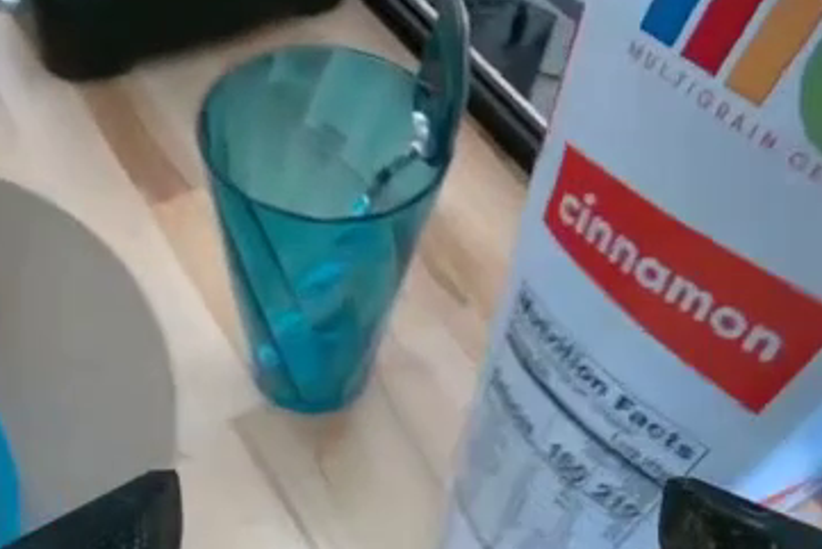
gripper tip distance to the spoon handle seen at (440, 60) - 18 centimetres
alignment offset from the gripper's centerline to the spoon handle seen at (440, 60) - right 2 centimetres / up 7 centimetres
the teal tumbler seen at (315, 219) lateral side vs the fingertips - left
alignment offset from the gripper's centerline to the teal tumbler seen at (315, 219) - left 3 centimetres / up 2 centimetres
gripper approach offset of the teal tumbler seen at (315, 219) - 15 centimetres
